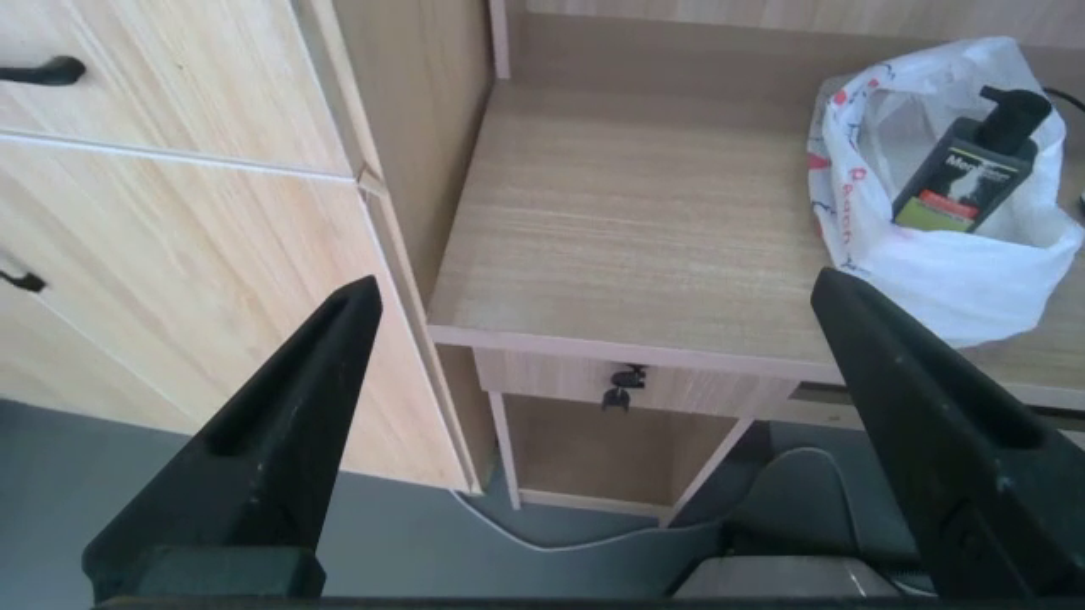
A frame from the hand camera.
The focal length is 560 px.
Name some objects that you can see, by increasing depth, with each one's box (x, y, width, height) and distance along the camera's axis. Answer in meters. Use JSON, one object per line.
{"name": "wooden cabinet", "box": [0, 0, 351, 176], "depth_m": 0.327}
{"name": "wooden cabinet", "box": [429, 0, 656, 522], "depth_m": 0.489}
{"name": "white plastic bag", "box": [807, 37, 276, 310], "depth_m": 0.582}
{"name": "wooden cabinet", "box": [0, 283, 198, 151], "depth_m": 0.825}

